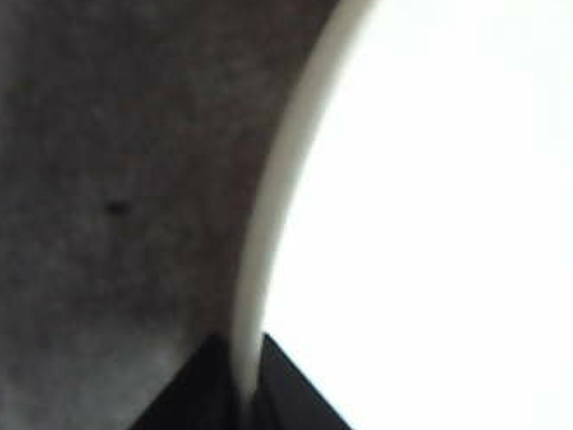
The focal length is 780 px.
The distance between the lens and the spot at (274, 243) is 129 mm.
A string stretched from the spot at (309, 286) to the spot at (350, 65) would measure 38 mm.
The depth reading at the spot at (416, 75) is 131 mm.
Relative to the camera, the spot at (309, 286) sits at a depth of 134 mm.
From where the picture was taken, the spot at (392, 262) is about 143 mm away.
